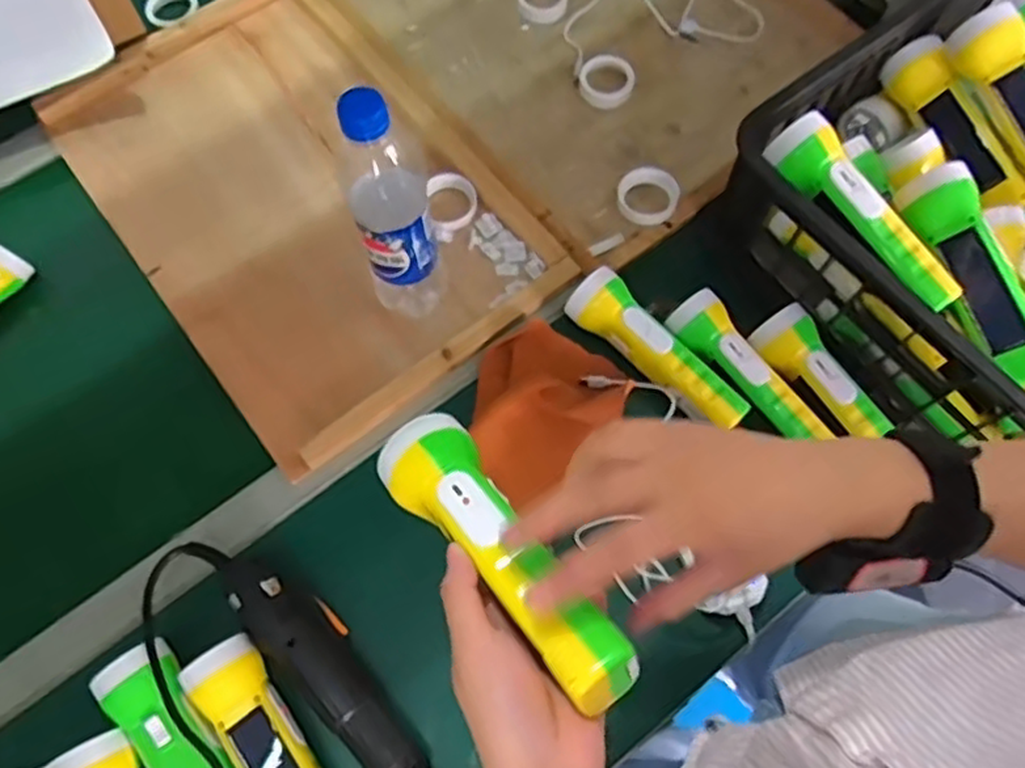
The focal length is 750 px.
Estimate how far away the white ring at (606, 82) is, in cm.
73.1
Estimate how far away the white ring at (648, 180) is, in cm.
67.8
